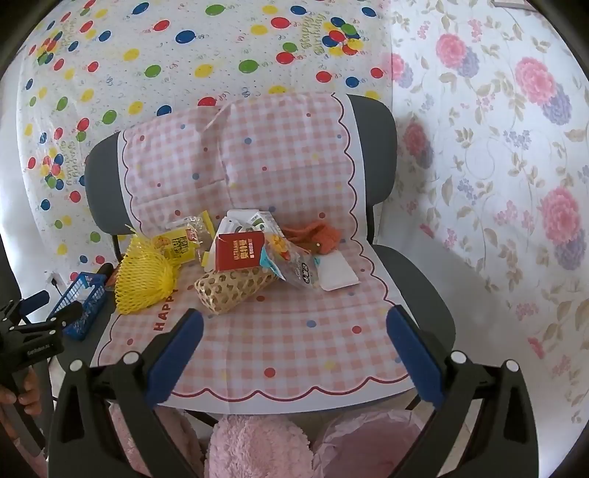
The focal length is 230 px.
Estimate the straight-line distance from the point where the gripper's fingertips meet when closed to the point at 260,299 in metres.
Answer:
0.277

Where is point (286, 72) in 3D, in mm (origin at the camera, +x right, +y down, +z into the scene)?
(-19, -496, 500)

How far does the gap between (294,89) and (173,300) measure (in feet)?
2.044

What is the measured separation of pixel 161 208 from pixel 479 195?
2.529ft

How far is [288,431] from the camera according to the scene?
25.4 centimetres

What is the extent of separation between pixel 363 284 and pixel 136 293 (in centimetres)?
45.5

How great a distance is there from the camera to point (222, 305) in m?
0.329

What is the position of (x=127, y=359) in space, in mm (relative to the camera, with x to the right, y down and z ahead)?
(-62, 42, 61)

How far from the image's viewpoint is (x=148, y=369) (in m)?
0.060

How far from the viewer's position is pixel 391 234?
83.8cm

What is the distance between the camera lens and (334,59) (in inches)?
19.59

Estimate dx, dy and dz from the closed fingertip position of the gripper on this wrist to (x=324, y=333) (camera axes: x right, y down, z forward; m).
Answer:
(0.046, 0.096, 0.203)

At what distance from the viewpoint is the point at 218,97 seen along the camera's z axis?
0.496m

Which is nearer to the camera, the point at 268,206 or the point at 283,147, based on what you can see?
the point at 283,147

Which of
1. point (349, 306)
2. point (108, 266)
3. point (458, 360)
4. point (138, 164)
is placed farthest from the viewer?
point (108, 266)

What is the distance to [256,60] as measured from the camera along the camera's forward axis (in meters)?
0.458

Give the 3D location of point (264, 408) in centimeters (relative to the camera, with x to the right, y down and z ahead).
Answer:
(-3.9, 21.4, 24.6)

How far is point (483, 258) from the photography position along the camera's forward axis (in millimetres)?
425

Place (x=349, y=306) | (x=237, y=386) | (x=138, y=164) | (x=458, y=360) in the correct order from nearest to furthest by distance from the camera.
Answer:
(x=458, y=360)
(x=237, y=386)
(x=349, y=306)
(x=138, y=164)

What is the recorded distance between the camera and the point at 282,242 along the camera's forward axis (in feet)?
1.294

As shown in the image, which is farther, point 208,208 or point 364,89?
point 364,89

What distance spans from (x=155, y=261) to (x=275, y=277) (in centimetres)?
25.4

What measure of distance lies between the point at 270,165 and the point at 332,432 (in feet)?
1.855

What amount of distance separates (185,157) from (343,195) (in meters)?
0.360

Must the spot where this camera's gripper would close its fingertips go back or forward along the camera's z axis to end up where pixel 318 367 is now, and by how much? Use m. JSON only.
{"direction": "forward", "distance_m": 0.155}

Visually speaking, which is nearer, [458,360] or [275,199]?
[458,360]

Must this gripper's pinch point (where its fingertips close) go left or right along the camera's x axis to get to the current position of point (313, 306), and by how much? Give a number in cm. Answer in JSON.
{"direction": "right", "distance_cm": 3.2}
